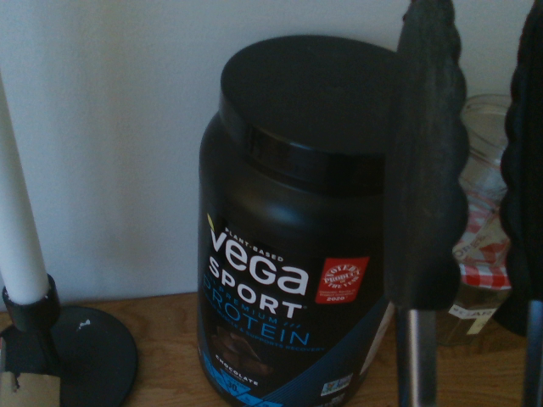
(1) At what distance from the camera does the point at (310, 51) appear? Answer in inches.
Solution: 10.3
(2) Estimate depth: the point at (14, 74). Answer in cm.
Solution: 27.9
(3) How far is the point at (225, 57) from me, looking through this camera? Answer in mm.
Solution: 293
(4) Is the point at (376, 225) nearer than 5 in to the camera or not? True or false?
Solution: false
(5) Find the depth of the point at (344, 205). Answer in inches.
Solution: 8.6
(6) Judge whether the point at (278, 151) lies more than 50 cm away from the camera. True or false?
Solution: false
